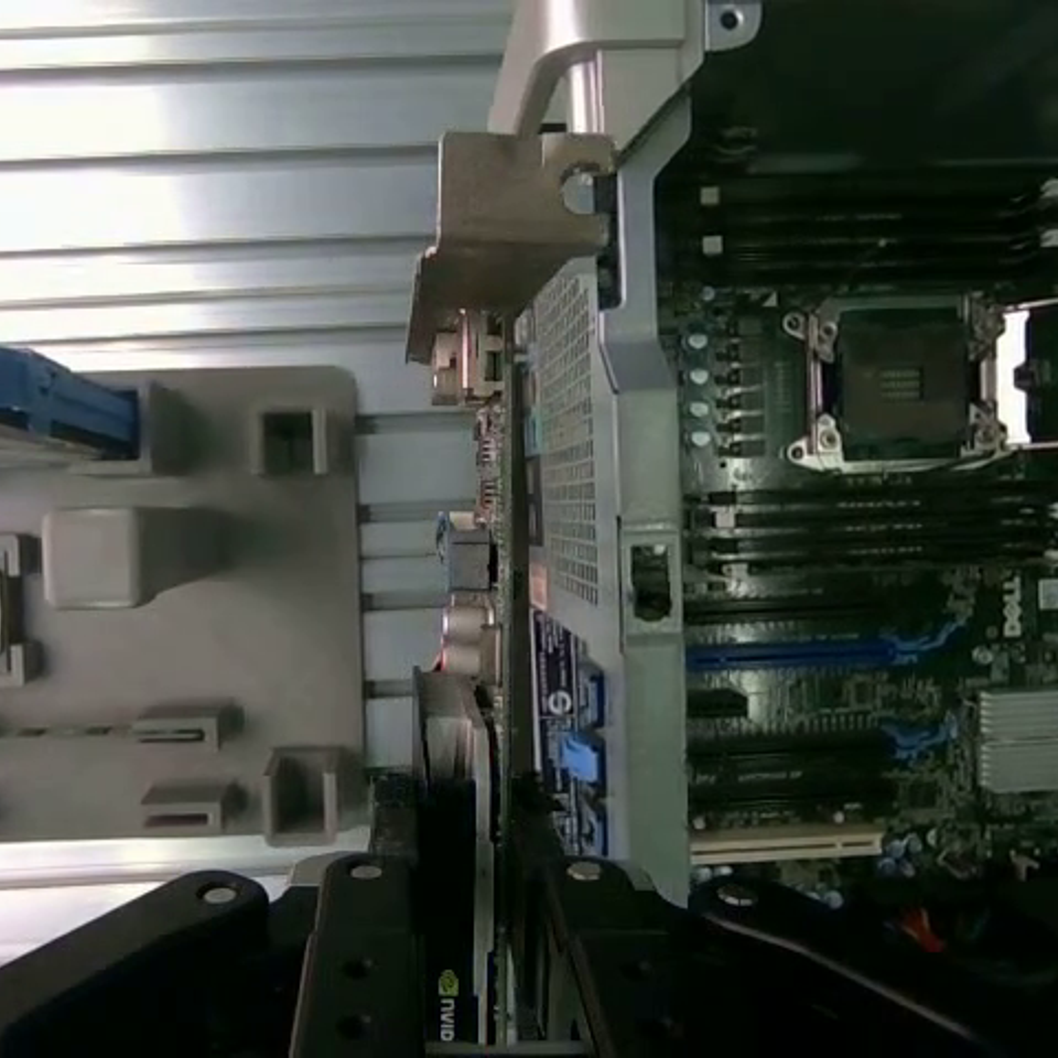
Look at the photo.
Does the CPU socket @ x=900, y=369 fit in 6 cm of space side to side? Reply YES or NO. NO
